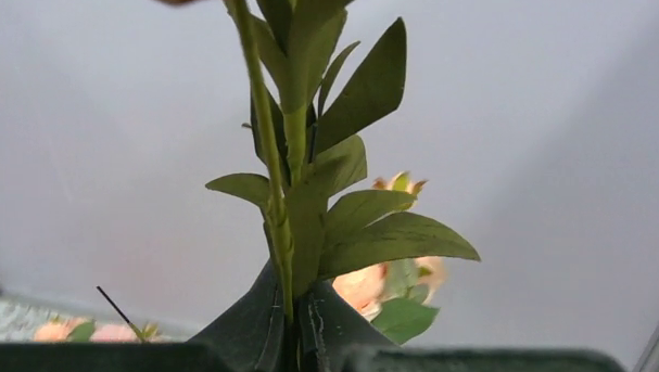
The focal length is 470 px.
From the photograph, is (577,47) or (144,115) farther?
(144,115)

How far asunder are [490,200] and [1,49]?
750 millimetres

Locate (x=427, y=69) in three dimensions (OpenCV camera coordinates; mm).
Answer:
(121, -145, 608)

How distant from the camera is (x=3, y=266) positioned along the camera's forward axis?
872mm

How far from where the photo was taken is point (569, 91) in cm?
59.4

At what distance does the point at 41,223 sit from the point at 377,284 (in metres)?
0.725

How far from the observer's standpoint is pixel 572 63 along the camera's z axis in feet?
1.904

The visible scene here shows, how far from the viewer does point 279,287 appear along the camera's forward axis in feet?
0.358

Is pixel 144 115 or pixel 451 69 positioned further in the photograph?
pixel 144 115

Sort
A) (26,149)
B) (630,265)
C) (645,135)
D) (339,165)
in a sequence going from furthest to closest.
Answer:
(26,149) → (630,265) → (645,135) → (339,165)

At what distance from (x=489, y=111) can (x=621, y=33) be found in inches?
6.31

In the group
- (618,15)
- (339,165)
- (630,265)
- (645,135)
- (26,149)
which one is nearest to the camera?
(339,165)

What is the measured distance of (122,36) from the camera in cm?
64.4

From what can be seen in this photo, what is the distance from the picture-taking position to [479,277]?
724 millimetres

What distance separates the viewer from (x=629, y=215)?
64.8cm

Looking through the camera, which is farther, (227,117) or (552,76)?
(227,117)

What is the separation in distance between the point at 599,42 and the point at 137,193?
0.675 metres

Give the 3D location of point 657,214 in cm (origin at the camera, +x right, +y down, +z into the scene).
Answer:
(42.8, 3.8, 64.1)

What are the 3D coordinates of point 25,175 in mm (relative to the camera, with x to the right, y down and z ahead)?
(-523, -19, 767)

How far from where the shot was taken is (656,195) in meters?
0.631

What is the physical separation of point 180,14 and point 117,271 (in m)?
0.476

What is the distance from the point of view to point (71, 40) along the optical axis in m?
0.656

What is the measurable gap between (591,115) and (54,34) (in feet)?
2.397
